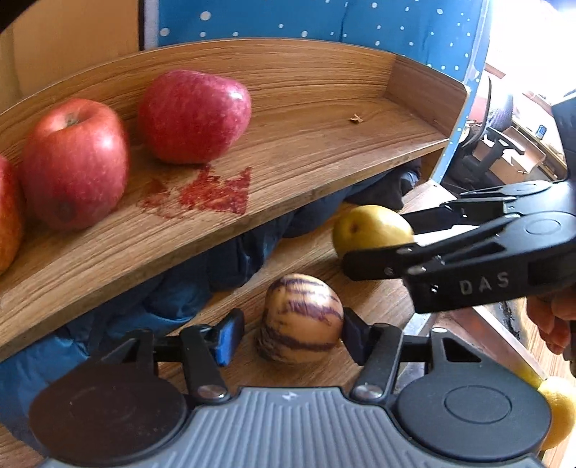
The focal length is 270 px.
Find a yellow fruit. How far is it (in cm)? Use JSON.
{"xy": [371, 230], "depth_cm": 16.5}
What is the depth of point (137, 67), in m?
0.12
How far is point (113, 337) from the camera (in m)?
0.13
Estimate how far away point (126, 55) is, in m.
0.11
